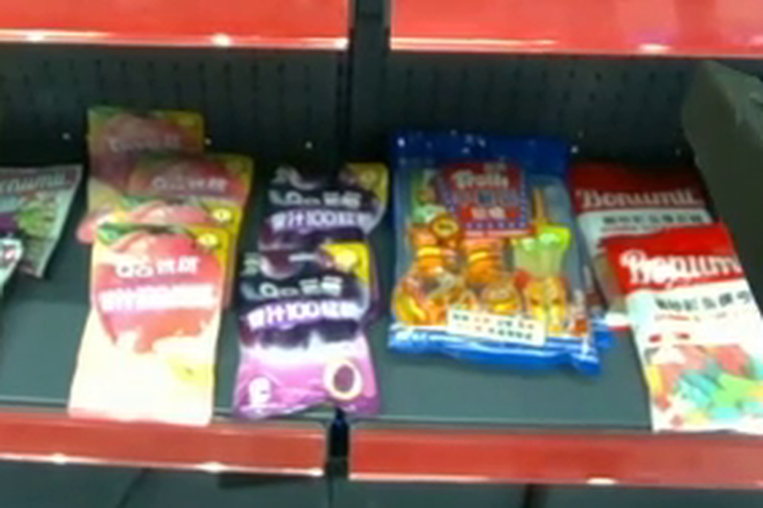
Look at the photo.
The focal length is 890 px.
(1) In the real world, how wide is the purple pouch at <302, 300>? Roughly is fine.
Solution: About 0.10 metres
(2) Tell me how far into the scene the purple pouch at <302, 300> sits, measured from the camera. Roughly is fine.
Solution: About 0.73 metres
